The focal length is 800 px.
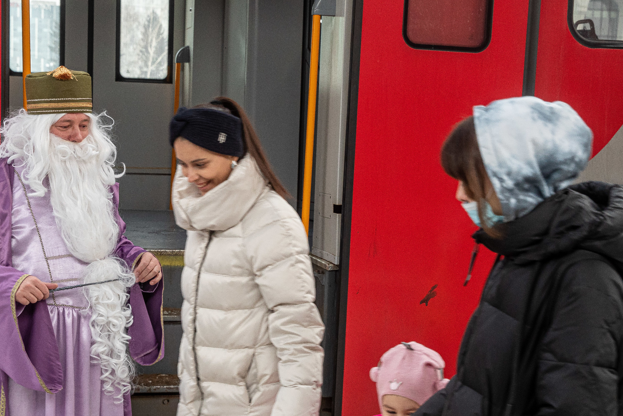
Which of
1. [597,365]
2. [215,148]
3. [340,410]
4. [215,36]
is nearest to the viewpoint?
[597,365]

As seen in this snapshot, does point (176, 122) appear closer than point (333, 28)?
Yes

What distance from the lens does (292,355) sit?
2.01 meters

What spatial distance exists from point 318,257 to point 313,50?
845 mm

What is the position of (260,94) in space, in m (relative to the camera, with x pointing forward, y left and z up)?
(4.81, 0.31, 0.68)

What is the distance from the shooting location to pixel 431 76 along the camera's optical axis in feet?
10.0

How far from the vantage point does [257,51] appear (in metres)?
4.73

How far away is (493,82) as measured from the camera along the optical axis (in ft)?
10.2

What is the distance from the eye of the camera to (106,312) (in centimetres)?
243

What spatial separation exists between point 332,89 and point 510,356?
2052mm

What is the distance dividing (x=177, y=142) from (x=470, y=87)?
1389 mm

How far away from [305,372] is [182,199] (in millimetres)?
579

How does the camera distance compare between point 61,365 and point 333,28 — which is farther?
point 333,28

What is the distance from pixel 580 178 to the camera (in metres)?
3.16

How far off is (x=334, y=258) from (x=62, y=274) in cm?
114

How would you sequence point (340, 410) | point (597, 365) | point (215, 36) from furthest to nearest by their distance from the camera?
point (215, 36) → point (340, 410) → point (597, 365)

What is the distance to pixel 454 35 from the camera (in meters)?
3.07

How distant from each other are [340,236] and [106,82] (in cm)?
336

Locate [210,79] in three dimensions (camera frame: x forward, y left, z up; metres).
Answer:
(5.54, 0.70, 0.89)

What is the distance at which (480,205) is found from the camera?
1.41m

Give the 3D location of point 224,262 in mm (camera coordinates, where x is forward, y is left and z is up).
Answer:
(2100, 232, -143)

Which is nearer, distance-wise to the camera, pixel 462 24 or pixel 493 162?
pixel 493 162

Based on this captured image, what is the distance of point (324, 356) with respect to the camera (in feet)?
9.60
